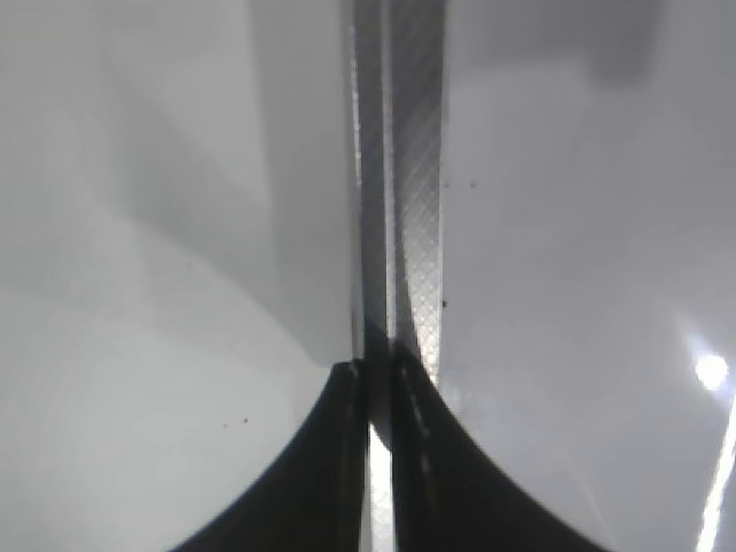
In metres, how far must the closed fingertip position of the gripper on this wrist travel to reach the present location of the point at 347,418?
0.030

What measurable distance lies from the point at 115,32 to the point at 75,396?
7.5 centimetres

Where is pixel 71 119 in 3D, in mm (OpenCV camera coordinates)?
(-51, -24, 99)

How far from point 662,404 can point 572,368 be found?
2.8 cm

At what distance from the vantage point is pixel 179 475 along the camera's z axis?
133mm

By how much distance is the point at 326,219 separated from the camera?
11.2 centimetres

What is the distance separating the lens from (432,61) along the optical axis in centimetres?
9.6

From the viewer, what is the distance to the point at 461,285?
4.54 inches

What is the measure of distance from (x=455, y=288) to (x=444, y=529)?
57mm

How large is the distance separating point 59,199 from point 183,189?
0.022 meters

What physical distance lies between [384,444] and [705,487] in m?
0.095

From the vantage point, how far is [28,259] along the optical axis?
0.355 feet

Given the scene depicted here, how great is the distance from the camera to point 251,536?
0.063 meters

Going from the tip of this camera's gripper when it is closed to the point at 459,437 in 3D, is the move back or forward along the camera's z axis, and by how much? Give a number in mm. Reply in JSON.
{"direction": "back", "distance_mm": 32}

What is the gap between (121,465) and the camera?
0.130m

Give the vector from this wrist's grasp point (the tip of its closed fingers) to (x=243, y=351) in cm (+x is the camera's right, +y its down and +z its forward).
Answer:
(-3.0, -1.5, 0.2)

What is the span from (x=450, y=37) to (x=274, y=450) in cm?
9.8

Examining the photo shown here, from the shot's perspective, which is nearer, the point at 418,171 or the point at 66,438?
the point at 418,171

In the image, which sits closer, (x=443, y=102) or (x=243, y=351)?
(x=443, y=102)

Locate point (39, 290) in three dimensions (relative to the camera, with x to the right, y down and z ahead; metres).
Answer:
(-0.064, 0.006, 0.111)

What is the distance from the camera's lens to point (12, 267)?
10.9cm

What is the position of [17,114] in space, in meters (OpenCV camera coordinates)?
(-0.060, -0.024, 0.098)

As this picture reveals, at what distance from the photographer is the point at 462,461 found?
0.265 feet

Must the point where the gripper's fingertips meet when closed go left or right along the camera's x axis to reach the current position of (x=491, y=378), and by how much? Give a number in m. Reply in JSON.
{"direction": "right", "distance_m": 0.025}

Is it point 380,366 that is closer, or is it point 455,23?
point 455,23
